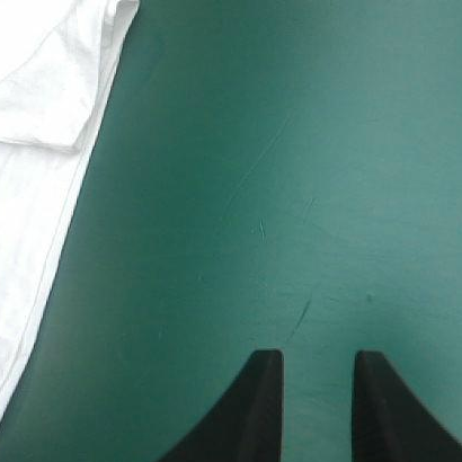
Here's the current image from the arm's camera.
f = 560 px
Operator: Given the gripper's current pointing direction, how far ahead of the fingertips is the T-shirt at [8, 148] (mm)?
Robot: 256 millimeters.
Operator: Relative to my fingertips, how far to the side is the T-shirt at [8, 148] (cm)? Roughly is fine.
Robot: Left by 20 centimeters.
